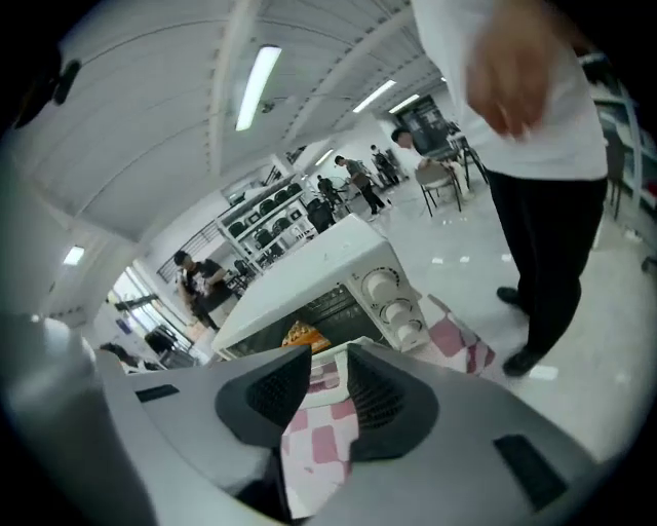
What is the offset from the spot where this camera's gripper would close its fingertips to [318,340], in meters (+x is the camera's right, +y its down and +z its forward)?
(-0.016, 0.115, 0.227)

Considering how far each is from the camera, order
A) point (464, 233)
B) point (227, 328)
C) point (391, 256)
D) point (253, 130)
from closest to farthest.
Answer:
point (391, 256) → point (227, 328) → point (464, 233) → point (253, 130)

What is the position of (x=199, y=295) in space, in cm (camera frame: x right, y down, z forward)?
(-163.7, 35.5, 160.8)

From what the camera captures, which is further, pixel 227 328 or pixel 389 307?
pixel 227 328

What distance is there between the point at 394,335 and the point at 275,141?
4.39 metres

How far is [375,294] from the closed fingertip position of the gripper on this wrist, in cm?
11.3

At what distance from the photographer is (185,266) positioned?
4.974 feet

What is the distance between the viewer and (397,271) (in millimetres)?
200

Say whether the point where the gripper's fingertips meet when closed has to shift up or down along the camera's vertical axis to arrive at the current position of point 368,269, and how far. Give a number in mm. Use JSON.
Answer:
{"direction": "up", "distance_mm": 50}

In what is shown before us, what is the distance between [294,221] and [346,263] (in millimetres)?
3014

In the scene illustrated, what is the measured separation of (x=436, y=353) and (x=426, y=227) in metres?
2.28

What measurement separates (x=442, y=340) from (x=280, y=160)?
4.20 metres

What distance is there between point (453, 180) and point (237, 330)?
246.4cm

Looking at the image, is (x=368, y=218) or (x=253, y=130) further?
(x=368, y=218)

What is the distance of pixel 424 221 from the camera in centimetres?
216.2

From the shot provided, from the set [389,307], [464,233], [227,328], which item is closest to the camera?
[389,307]

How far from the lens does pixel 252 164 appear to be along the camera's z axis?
2836 millimetres

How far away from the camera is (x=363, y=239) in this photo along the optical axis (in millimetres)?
221

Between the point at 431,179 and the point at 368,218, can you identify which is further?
the point at 368,218

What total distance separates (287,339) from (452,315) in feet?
1.29

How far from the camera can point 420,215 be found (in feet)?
7.85

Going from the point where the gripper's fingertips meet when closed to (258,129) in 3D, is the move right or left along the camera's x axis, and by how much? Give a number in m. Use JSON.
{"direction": "left", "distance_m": 1.326}

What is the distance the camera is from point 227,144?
197.7 centimetres

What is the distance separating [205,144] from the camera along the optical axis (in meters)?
1.59

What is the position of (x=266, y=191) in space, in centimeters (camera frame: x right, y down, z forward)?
(-118.6, -143.8, 264.5)

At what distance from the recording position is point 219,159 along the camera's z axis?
6.245 feet

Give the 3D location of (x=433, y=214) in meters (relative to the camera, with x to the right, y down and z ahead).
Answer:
(1.700, -0.862, 2.152)
